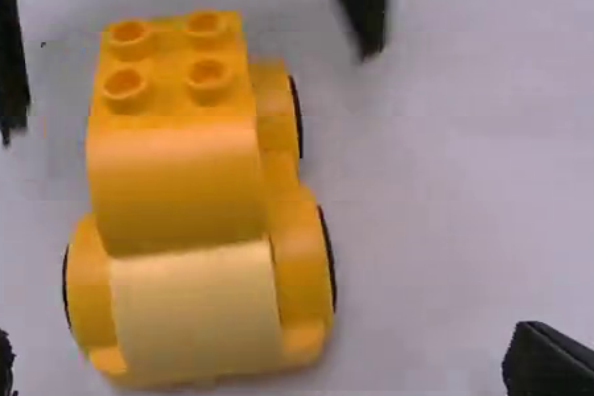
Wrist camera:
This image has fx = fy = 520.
the yellow curved block at pixel x=197, y=277 less than 1.7 in from the end effector fingertips
(Y/N)
=> Y
